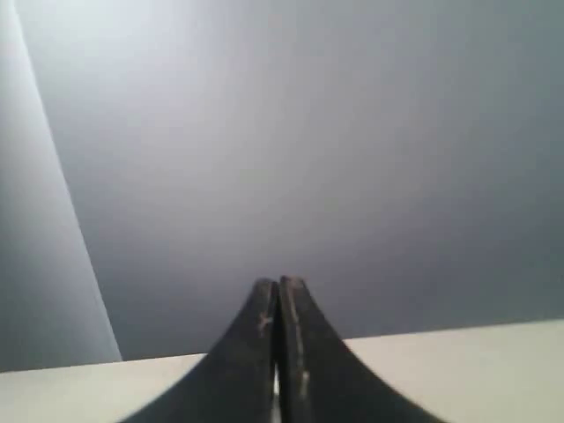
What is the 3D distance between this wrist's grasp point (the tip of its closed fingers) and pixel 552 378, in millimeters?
494

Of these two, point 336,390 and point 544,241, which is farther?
point 544,241

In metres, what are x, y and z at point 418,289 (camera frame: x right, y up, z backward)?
(0.282, -0.198, -0.898)

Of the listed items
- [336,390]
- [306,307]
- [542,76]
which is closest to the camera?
[336,390]

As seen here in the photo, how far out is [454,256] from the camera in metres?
0.865

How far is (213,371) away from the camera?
7.3 cm

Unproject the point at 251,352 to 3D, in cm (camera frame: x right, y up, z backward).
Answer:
(-0.5, -2.9, -7.9)

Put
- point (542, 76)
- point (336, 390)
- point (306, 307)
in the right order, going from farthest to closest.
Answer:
point (542, 76), point (306, 307), point (336, 390)

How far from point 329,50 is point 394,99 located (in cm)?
15.0

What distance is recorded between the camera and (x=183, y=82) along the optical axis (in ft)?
2.843

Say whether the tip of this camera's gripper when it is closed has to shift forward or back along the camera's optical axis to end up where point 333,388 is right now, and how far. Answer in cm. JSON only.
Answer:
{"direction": "back", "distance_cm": 5.2}

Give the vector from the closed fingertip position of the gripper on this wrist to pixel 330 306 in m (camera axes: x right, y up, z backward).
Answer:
(0.107, -0.215, -0.828)

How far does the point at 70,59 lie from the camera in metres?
0.885

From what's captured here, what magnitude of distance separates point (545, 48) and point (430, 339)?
518 millimetres

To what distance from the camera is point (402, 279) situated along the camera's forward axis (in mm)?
899

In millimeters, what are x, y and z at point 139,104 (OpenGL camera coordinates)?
(-291, 183, -898)

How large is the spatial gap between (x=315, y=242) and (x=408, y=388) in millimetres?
416

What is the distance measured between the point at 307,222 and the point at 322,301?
0.183m

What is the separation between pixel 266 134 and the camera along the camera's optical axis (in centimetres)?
87.7

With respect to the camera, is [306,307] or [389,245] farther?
[389,245]

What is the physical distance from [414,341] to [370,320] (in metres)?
0.309

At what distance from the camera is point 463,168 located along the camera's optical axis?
2.682 feet

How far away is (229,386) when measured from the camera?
6.8cm

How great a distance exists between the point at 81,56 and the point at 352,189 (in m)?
0.604

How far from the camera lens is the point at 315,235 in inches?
36.03

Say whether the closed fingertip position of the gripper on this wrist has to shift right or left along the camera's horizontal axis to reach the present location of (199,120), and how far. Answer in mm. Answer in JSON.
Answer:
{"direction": "left", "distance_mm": 166}

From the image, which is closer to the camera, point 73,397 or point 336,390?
point 336,390
